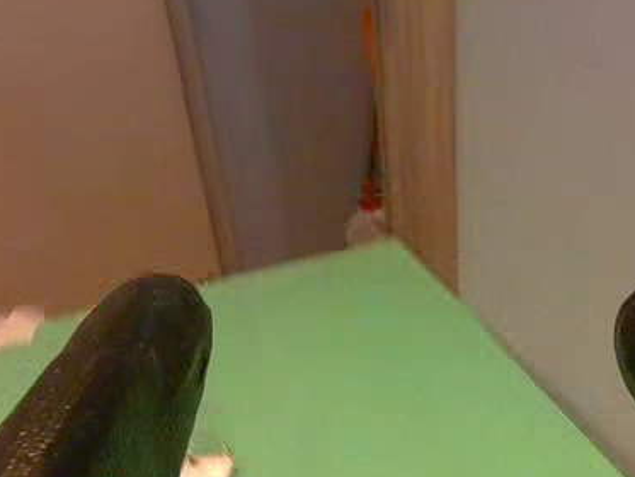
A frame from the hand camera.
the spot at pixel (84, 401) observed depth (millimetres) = 69
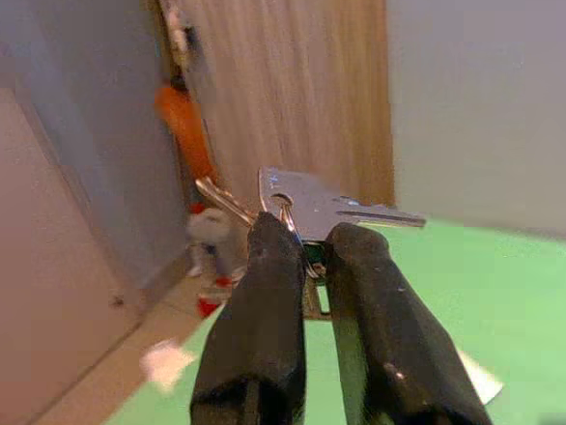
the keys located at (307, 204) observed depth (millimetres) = 126
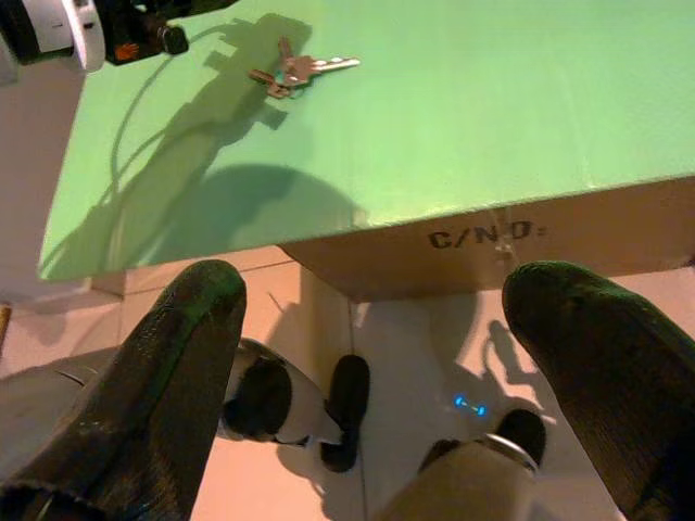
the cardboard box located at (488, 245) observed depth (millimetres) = 479
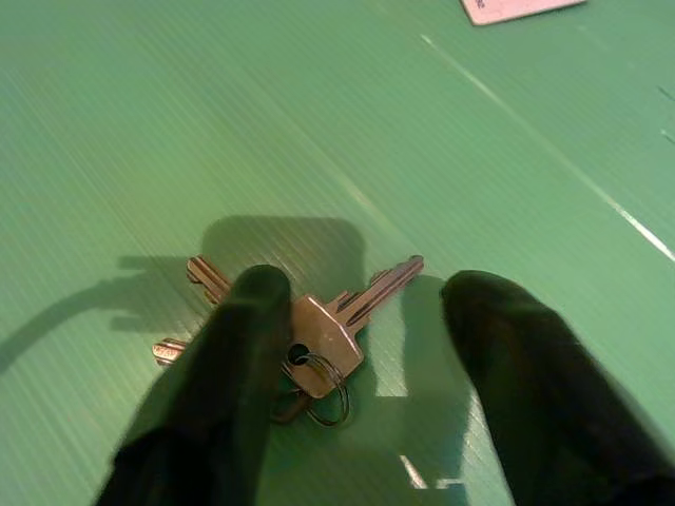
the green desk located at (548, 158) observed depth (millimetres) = 146
